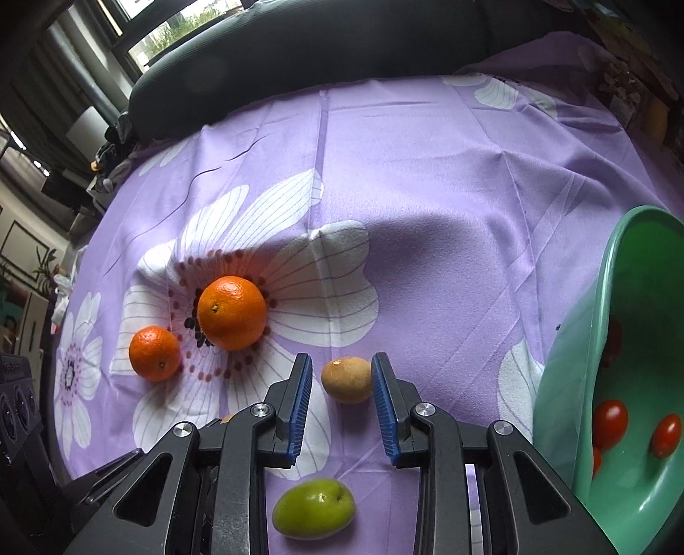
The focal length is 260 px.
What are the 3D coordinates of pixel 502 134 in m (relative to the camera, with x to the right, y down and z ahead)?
(0.158, -0.156, 0.188)

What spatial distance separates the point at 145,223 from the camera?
26.5 centimetres

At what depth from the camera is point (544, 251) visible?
137 millimetres

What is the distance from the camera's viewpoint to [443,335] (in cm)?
12.1

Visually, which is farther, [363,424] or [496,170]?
[496,170]

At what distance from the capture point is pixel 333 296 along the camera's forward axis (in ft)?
0.507

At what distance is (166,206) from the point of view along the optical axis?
27.1cm

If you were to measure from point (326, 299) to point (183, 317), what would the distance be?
11.9 centimetres

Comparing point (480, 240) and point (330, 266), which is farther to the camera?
point (330, 266)

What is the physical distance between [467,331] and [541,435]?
0.062 m

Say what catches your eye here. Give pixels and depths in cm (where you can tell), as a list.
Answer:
- green bowl (569, 406)
- dark cushion (342, 43)
- green plum-like fruit (314, 508): 8.9 cm

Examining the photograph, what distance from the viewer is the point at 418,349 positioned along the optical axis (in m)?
0.126

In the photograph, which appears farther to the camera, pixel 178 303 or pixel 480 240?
pixel 178 303

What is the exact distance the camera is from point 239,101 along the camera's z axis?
358 millimetres

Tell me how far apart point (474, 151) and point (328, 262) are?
160 millimetres

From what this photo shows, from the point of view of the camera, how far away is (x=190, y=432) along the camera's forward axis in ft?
0.203

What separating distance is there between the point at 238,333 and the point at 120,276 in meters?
0.241

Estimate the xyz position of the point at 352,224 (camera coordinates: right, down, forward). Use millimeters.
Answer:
(6, -39, 146)
